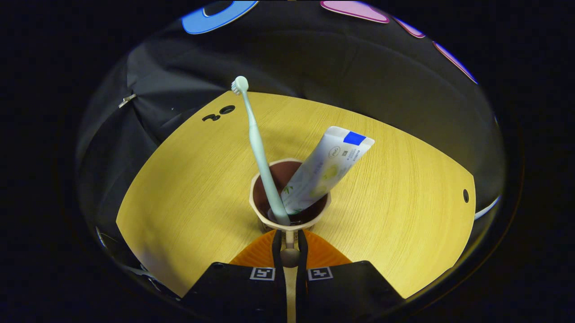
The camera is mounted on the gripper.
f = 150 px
can see the pale green toothbrush:
Yep
pixel of the white toothpaste tube:
column 325, row 170
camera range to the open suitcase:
Open suitcase not visible
